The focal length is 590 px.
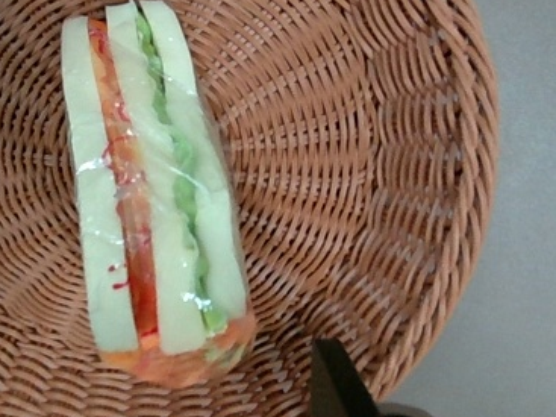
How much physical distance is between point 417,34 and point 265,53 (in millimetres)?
64

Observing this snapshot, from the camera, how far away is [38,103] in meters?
0.258

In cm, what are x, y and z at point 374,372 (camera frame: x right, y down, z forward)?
(3.9, 6.7, 25.7)

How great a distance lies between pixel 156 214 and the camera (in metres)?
0.176

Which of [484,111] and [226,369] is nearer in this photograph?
[226,369]

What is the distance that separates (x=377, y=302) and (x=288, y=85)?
103mm

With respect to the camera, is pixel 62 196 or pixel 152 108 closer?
pixel 152 108

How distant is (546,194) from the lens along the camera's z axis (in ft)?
0.971

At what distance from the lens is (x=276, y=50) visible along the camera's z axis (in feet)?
0.838

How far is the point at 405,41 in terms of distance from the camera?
23.7 cm

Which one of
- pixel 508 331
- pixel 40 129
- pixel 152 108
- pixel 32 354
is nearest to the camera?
pixel 152 108

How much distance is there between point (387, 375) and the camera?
0.253 m

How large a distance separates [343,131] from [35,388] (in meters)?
0.189

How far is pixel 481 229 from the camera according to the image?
241 mm

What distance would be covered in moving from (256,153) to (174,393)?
12.3 centimetres

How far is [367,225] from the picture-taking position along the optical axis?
0.281 metres

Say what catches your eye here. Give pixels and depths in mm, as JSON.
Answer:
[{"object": "round reddish-brown wicker basket", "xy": [362, 58], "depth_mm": 261}, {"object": "sandwich", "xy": [150, 202], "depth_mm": 178}]

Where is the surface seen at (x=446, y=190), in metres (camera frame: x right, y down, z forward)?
(0.066, -0.008, 0.243)
